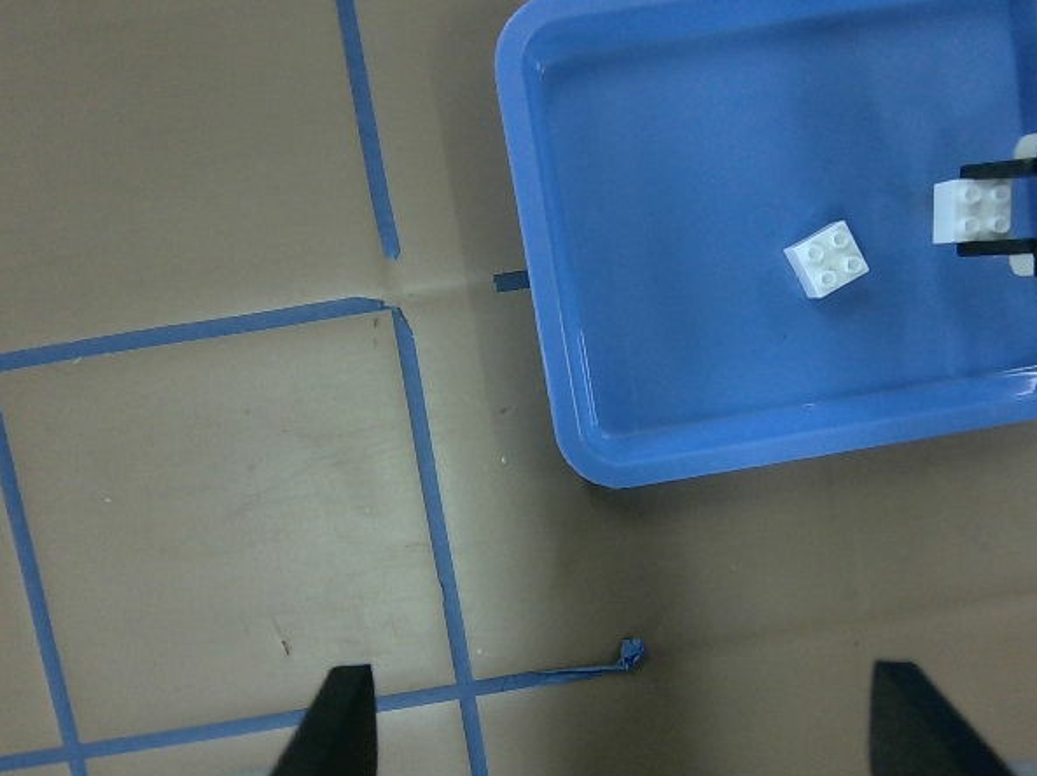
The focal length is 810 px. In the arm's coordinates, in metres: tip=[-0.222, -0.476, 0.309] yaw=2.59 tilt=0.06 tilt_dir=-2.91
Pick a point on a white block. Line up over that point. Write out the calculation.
White block: at (826, 263)
Going straight down, the gripper lands at: (569, 448)
Error right in the picture: about 0.145 m
Error up in the picture: about 0.099 m
Picture right, in the arm's axes = (cos(yaw), sin(yaw)) = (cos(2.59), sin(2.59)) = (-0.852, 0.524)
Picture up, in the arm's axes = (-sin(yaw), cos(yaw)) = (-0.524, -0.852)
Move = error right * picture right + error up * picture up = 0.145 * (-0.852, 0.524) + 0.099 * (-0.524, -0.852) = (-0.175, -0.008) m
Goal = tip + move = (-0.222, -0.476) + (-0.175, -0.008) = (-0.397, -0.484) m
Length of the move = sqrt((-0.175)^2 + (-0.008)^2) = 0.175 m
Lined up to begin with (within 0.02 m)? 0.175 >= 0.02, so no
